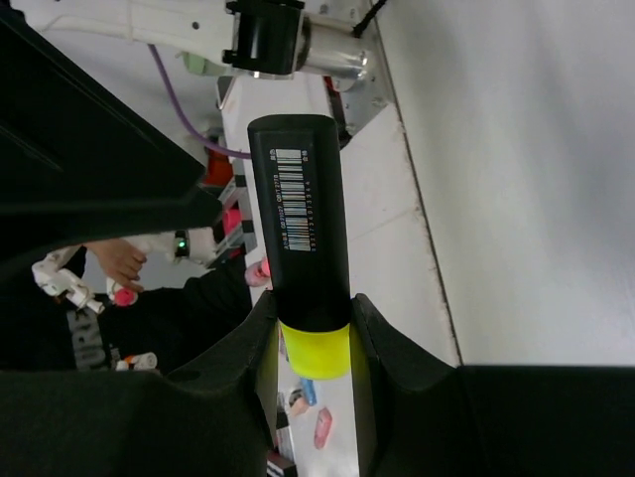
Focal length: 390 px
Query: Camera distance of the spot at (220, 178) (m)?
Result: 1.320 metres
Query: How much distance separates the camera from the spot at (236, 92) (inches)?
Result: 35.1 inches
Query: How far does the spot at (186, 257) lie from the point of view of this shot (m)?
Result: 1.080 metres
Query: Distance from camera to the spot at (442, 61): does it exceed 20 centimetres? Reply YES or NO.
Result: YES
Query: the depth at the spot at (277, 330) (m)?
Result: 0.105 metres
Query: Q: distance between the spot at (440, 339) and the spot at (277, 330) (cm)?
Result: 33.9 centimetres
